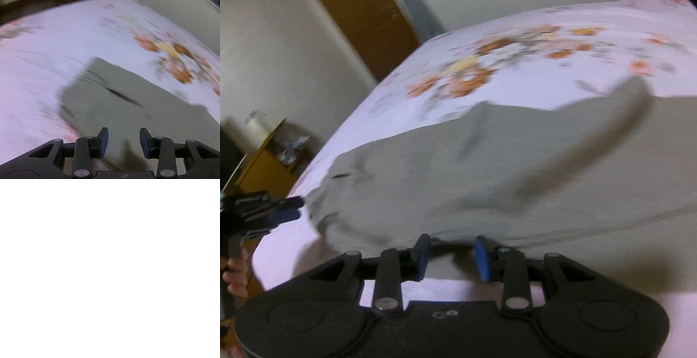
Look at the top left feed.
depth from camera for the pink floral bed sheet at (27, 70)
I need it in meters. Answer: In camera coordinates, the pink floral bed sheet at (27, 70) has a depth of 0.229 m.
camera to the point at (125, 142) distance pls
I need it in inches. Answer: The point at (125, 142) is at a depth of 7.9 in.
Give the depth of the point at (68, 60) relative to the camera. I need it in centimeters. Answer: The z-distance from the camera to the point at (68, 60) is 28.8 cm.
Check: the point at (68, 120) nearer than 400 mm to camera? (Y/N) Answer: Y
